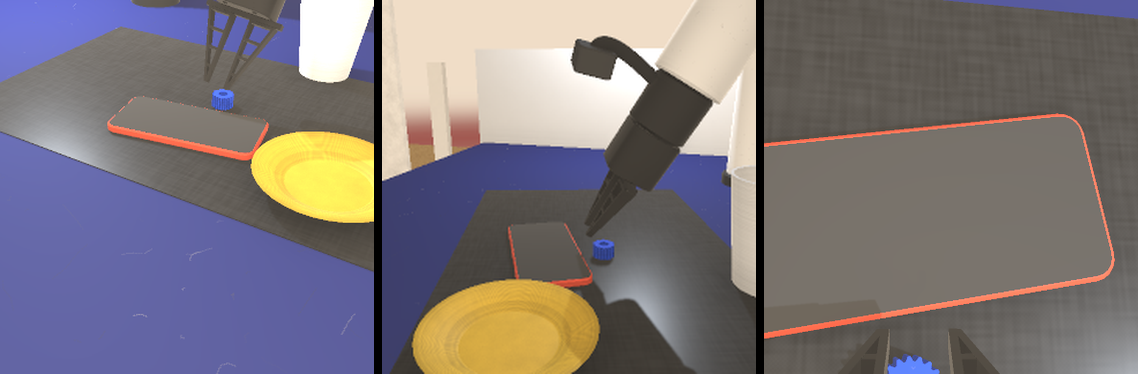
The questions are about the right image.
Give me the depth of the point at (x=800, y=247). Maybe 7.5 inches.
The phone seen at (x=907, y=221) is how far from the camera? Somewhere near 7.9 inches.
Where along the depth axis is the point at (x=1072, y=247), counting from the camera? 8.4 inches.
How far into the scene is the point at (x=766, y=165), counting from the camera? The point at (x=766, y=165) sits about 7.7 inches away.
Find out if the point at (x=829, y=333) is farther than 20 inches from the camera
Return a boolean. false
What's the 3D distance the phone seen at (x=907, y=221) to the point at (x=911, y=121)? Just about 1.9 inches.
